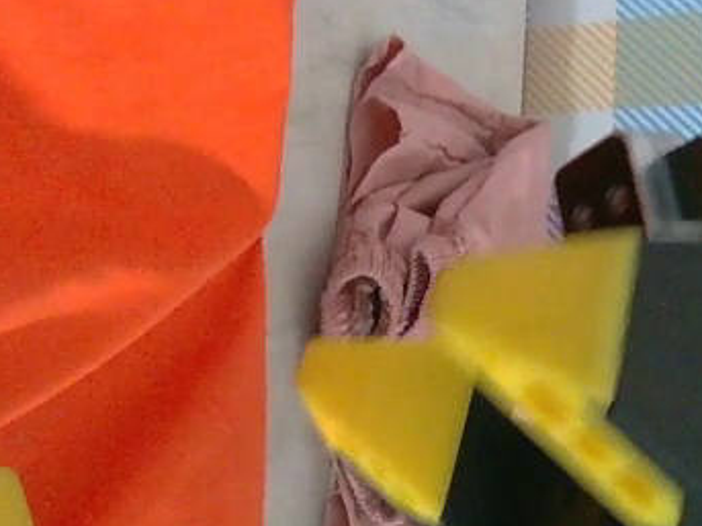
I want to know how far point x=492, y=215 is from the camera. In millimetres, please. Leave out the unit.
515
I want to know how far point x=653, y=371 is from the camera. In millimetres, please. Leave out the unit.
138
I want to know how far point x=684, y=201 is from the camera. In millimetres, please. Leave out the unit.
224
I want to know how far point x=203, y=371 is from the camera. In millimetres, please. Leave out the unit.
335
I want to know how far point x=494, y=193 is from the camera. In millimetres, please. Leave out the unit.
522
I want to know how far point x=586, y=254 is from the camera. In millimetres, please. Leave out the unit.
147
